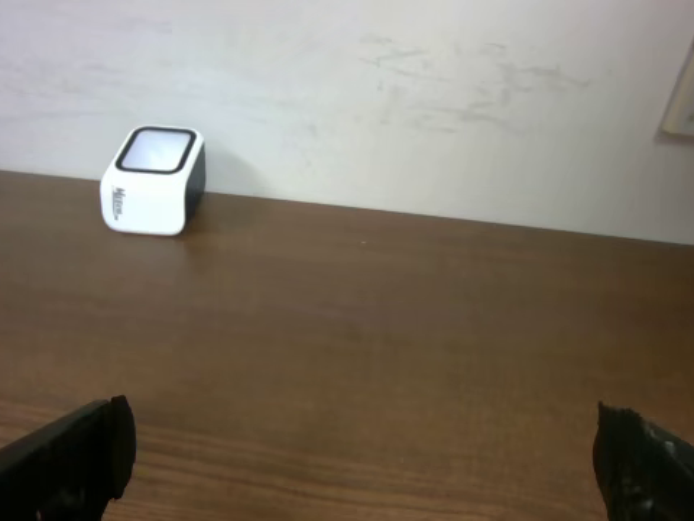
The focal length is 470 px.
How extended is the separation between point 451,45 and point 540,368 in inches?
14.64

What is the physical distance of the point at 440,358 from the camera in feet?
1.246

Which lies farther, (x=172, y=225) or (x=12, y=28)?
(x=12, y=28)

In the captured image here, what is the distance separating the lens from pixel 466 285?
485mm

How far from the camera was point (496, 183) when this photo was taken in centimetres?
60.9

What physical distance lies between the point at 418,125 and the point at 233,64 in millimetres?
237

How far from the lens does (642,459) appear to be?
0.257 feet

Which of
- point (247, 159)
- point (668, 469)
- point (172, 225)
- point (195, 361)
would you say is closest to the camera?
point (668, 469)

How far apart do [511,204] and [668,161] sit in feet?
0.646

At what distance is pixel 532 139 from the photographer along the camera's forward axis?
1.900ft

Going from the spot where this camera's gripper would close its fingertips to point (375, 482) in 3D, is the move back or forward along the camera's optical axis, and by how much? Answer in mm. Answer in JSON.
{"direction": "forward", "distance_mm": 182}

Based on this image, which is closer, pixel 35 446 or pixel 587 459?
pixel 35 446

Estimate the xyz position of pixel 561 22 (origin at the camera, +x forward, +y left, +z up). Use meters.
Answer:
(0.516, -0.240, 0.266)

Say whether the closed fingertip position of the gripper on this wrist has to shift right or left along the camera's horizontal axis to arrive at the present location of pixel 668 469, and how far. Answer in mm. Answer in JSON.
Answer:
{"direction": "right", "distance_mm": 49}

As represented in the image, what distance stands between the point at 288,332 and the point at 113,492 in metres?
0.299

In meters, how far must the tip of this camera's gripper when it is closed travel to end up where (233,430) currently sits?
0.232

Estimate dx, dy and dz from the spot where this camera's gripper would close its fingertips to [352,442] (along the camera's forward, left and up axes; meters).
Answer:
(0.206, -0.002, -0.082)

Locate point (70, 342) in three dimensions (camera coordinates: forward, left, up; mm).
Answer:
(363, 214, -63)

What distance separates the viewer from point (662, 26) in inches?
20.07

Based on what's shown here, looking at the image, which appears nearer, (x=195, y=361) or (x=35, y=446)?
(x=35, y=446)

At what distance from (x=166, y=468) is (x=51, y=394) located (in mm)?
107

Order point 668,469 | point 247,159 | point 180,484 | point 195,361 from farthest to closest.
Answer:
1. point 247,159
2. point 195,361
3. point 180,484
4. point 668,469

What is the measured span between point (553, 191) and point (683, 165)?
0.159 metres

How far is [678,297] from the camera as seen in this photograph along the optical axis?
0.502 metres

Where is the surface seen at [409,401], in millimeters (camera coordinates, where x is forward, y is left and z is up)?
(337, -45, -101)

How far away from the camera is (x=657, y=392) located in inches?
14.42

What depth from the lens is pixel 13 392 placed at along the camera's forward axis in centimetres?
31.5
